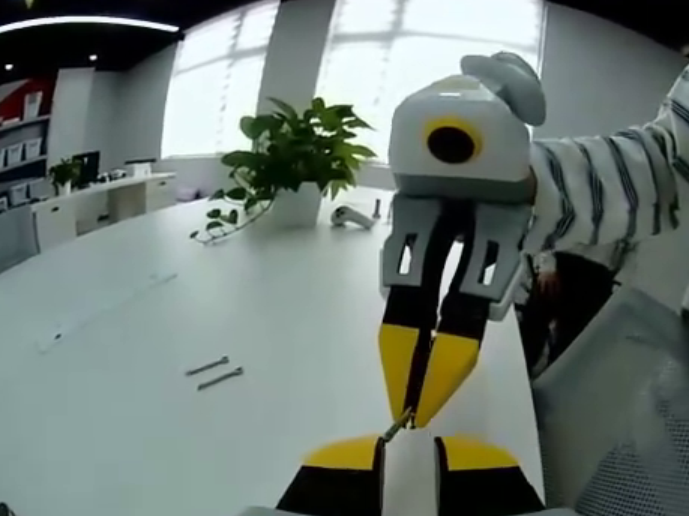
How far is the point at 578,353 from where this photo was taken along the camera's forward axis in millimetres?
252

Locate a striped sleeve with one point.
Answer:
[670,155]

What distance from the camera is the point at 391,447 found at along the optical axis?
0.723 feet

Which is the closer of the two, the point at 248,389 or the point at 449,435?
the point at 449,435

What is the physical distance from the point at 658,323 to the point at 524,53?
254.4 centimetres

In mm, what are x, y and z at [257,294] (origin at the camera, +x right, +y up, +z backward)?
(-133, -52, -470)

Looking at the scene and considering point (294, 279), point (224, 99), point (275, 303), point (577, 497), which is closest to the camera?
point (577, 497)

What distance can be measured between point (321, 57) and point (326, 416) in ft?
9.41

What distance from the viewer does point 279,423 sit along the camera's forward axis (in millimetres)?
240

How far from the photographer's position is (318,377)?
0.30 m

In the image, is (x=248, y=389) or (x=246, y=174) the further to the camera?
(x=246, y=174)

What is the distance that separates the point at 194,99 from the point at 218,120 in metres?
0.58

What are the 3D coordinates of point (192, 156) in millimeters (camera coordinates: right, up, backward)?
(-1754, 1176, -3223)

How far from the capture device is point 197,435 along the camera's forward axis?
0.21m

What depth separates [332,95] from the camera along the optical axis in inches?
97.30

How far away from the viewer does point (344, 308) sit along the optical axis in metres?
0.45

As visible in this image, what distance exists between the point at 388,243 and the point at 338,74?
8.945 ft

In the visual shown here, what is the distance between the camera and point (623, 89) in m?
1.43
